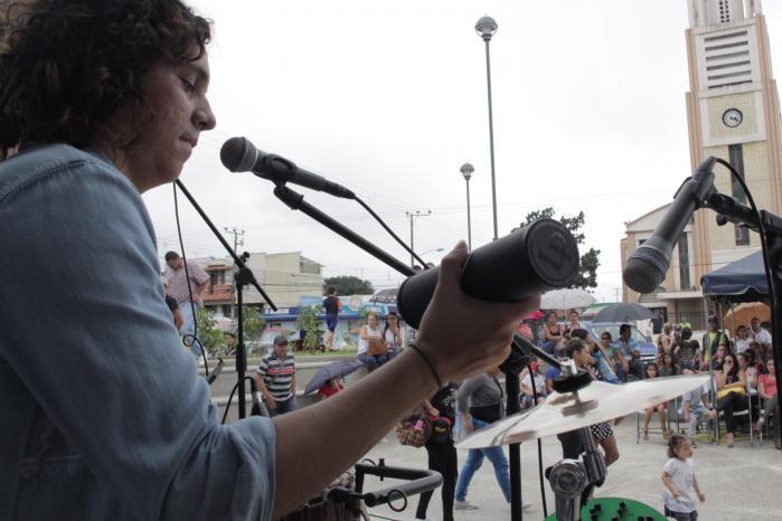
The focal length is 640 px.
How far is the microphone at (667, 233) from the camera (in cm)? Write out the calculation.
Opposite edges: (715, 158), (624, 283)
Actual span parallel to the image plane ~ 43.4 cm
Span in the image = sqrt((715 - 624)**2 + (283 - 158)**2) = 155 px
Depth = focal length * actual span / span in the image = 640 * 43.4 / 155 = 179.2 cm
